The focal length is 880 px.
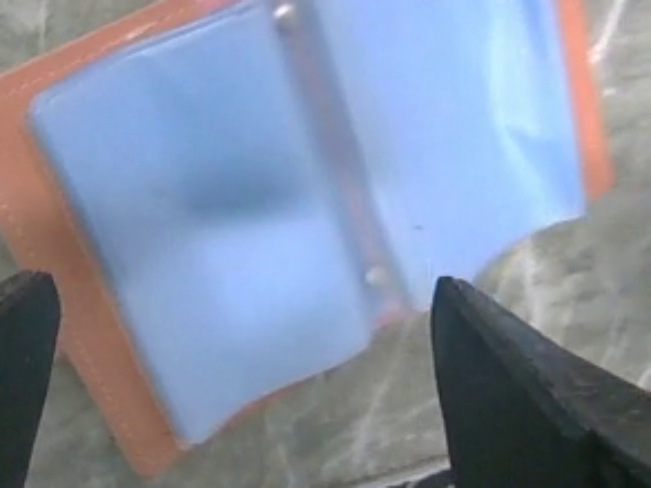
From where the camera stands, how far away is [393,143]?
0.22 meters

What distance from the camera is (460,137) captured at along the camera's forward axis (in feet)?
0.74

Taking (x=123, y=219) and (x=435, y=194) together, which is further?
(x=435, y=194)

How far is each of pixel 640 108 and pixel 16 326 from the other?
19.7cm

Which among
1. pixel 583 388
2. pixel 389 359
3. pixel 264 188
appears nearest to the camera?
pixel 583 388

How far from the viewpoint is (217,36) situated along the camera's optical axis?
0.610 ft

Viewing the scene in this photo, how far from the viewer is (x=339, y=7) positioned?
19.9 centimetres

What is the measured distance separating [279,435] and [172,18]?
0.12m

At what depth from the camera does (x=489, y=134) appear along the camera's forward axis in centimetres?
22.8

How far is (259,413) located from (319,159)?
0.234ft

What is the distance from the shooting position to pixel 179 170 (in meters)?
0.19

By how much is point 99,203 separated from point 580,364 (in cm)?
11.3

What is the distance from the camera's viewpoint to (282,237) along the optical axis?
21.0cm

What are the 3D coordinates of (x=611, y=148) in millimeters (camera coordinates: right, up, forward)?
(86, 29, 267)

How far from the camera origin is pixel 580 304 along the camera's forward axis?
0.923ft

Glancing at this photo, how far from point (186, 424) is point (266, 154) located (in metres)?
0.07

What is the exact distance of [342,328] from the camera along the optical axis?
22.2 cm

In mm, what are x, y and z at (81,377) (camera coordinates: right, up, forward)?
(-57, -31, 203)

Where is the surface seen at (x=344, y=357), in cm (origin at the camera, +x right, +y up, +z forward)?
(0.5, -2.9, 22.5)

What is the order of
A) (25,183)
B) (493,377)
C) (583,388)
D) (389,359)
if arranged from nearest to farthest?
(583,388), (493,377), (25,183), (389,359)

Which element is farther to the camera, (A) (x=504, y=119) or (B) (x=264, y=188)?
(A) (x=504, y=119)

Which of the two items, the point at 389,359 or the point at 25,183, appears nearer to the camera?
the point at 25,183

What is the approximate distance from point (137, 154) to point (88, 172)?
0.037ft
